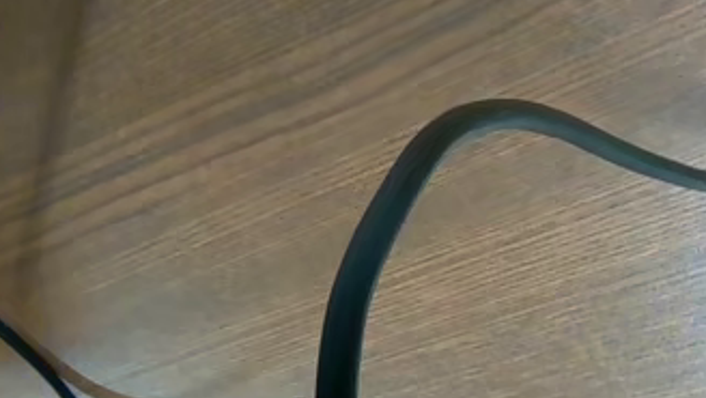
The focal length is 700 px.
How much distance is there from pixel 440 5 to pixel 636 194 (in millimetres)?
99

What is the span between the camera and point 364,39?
0.26 meters

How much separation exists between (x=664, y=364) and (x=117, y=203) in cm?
23.5

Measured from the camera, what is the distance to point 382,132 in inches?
10.66

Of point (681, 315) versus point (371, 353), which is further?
point (371, 353)

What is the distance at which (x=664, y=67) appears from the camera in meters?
0.24

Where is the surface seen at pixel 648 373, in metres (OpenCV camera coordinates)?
(0.115, 0.068, 0.272)

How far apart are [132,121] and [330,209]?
3.65 inches

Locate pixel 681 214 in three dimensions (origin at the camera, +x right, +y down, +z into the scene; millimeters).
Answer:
(119, 5, 254)

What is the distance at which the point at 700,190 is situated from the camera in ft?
0.82

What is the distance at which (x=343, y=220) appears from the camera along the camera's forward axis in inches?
11.20

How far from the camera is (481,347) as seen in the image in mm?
285

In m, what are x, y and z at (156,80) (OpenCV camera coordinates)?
(-0.081, -0.049, 0.287)

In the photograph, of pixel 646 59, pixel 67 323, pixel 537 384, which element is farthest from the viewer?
pixel 67 323

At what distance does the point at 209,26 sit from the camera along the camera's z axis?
276mm

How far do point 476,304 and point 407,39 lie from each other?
0.11m

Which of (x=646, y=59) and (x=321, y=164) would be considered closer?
(x=646, y=59)

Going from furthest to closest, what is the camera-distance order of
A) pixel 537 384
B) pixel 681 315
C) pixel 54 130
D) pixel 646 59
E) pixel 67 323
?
pixel 67 323, pixel 54 130, pixel 537 384, pixel 681 315, pixel 646 59

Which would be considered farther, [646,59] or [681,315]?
[681,315]

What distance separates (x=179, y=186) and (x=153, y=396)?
0.349ft

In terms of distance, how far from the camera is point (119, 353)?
0.33 meters

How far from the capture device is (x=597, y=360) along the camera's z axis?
0.28 m

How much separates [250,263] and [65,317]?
10.2 cm
